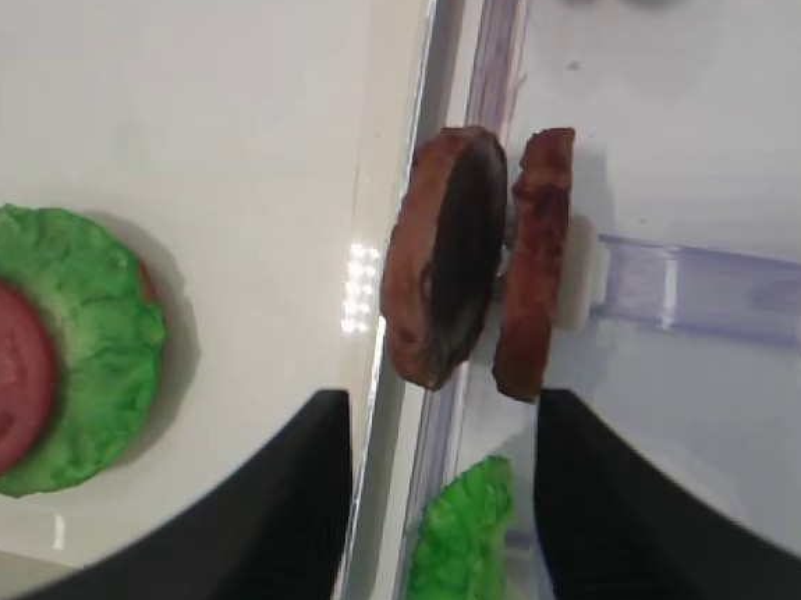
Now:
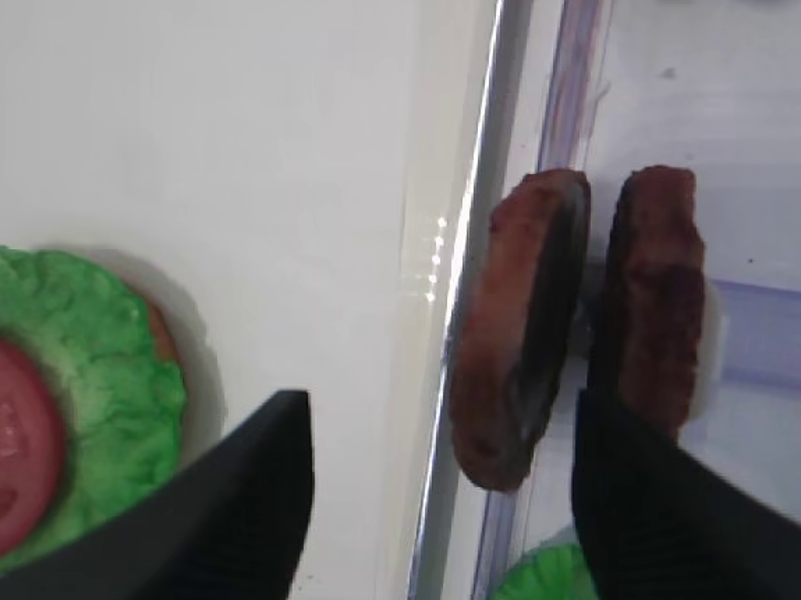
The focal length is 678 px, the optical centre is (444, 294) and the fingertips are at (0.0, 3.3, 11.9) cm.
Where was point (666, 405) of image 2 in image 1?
[540, 290]
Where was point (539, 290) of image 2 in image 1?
[450, 208]
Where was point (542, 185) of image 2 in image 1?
[455, 134]
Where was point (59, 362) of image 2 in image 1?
[54, 306]
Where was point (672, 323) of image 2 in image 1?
[543, 225]
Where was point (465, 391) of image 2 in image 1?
[391, 286]
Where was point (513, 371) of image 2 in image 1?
[426, 268]
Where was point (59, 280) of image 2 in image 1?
[57, 234]
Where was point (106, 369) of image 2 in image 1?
[96, 311]
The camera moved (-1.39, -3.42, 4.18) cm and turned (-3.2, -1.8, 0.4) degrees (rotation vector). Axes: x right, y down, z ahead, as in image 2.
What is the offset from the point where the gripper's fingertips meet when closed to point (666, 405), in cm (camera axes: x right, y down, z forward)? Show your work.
Same point in image 1: (540, 290)
Lens distortion: small
With the camera's turn undone = (540, 290) rotated by (3.2, 1.8, -0.4) degrees = (562, 251)
Disparity in y = 251 - 405 = -154 px
Pixels from centre = 251 - 294 = -43 px
Depth = (focal length * move down - pixels from centre * move ahead) / disparity = (678 * (-3.42) - (-43) * 4.18) / (-154) = (-2318.76 - (-179.74)) / (-154) = -2139.02 / (-154) = 13.9 cm
Right of the camera = (x - centre x) * depth / focal length = (666 - 444) * 13.9 / 678 = 4.6 cm
Down from the camera = (y - centre y) * depth / focal length = (405 - 294) * 13.9 / 678 = 2.3 cm
From the fingertips = (right, down, depth) - fingertips = (4.6, 2.3, 13.9) - (0.0, 3.3, 11.9) = (4.6, -1.0, 2.0) cm
Would closing now pinch that exact spot? no
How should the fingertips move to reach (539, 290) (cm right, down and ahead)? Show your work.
Same point in image 1: (450, 208)
Lens distortion: small
With the camera's turn undone = (450, 208) rotated by (3.2, 1.8, -0.4) degrees = (471, 169)
Disparity in y = 169 - 290 = -121 px
Pixels from centre = 169 - 294 = -125 px
Depth = (focal length * move down - pixels from centre * move ahead) / disparity = (678 * (-3.42) - (-125) * 4.18) / (-121) = (-2318.76 - (-522.5)) / (-121) = -1796.26 / (-121) = 14.8 cm
Right of the camera = (x - centre x) * depth / focal length = (539 - 444) * 14.8 / 678 = 2.1 cm
Down from the camera = (y - centre y) * depth / focal length = (290 - 294) * 14.8 / 678 = -0.1 cm
From the fingertips = (right, down, depth) - fingertips = (2.1, -0.1, 14.8) - (0.0, 3.3, 11.9) = (2.1, -3.4, 2.9) cm
Would closing now pinch that exact spot? no
